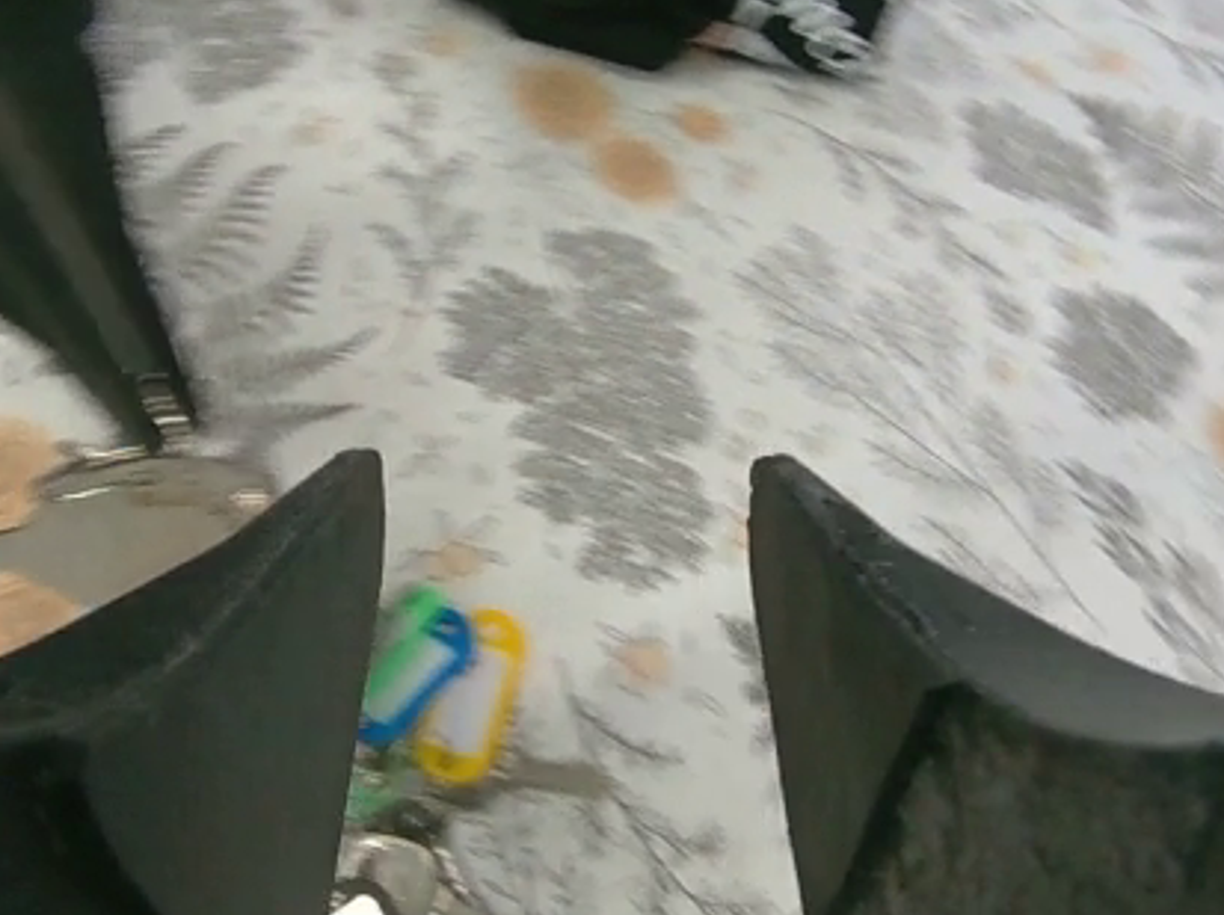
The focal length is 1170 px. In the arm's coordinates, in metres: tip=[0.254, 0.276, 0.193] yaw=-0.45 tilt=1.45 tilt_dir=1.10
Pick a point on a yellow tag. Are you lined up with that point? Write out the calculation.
Yellow tag: pixel (463, 726)
Going straight down, the gripper lands at: (438, 789)
Offset right in the image: about 0.006 m
Offset up in the image: about 0.016 m
Image right, in the arm's axes = (cos(yaw), sin(yaw)) = (cos(-0.45), sin(-0.45)) = (0.900, -0.435)
Image up, in the arm's axes = (-sin(yaw), cos(yaw)) = (0.435, 0.900)
Move = offset right * image right + offset up * image up = 0.006 * (0.900, -0.435) + 0.016 * (0.435, 0.900) = (0.012, 0.012) m
Target = tip + move = (0.254, 0.276) + (0.012, 0.012) = (0.266, 0.288) m
Length of the move = sqrt(0.012^2 + 0.012^2) = 0.017 m
Lined up (within 0.02 m)? 0.017 < 0.02, so yes
